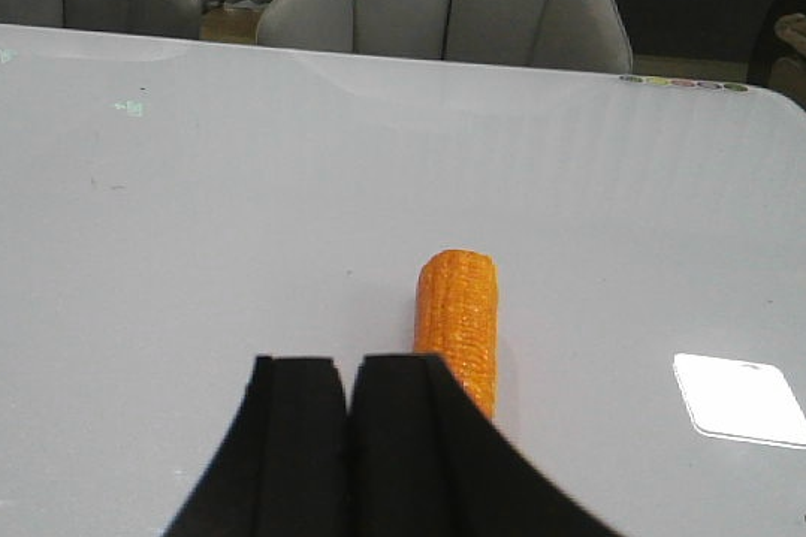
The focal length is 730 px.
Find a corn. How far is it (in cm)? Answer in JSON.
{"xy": [461, 326], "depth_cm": 35.4}
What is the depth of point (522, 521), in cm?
7.7
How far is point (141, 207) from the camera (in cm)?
52.8
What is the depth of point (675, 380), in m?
0.39
